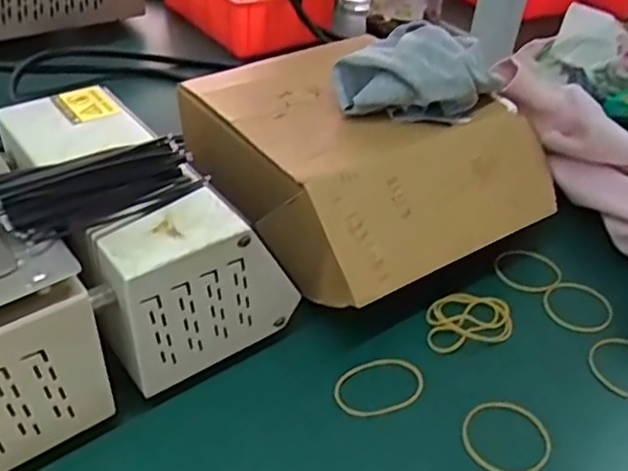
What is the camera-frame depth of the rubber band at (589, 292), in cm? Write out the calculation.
Opposite edges: (543, 295), (612, 318)
Actual span across the line of sight ≈ 4.8 cm
Apparent span = √((612 - 543)² + (318 - 295)²) = 73 px
Focal length ≈ 650 px
Distance = focal length × actual span / apparent span = 650 × 4.8 / 73 = 42.7 cm
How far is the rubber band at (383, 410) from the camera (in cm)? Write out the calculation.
Opposite edges: (334, 399), (423, 375)
Actual span across the line of sight ≈ 5.2 cm
Apparent span = √((423 - 334)² + (399 - 375)²) = 92 px
Distance = focal length × actual span / apparent span = 650 × 5.2 / 92 = 36.7 cm
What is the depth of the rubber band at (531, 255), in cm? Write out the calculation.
Opposite edges: (493, 264), (562, 278)
Actual span across the line of sight ≈ 4.8 cm
Apparent span = √((562 - 493)² + (278 - 264)²) = 70 px
Distance = focal length × actual span / apparent span = 650 × 4.8 / 70 = 44.6 cm
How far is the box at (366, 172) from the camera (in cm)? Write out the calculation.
Opposite edges: (264, 242), (524, 116)
Actual span across the line of sight ≈ 20.4 cm
Apparent span = √((524 - 264)² + (242 - 116)²) = 289 px
Distance = focal length × actual span / apparent span = 650 × 20.4 / 289 = 45.9 cm
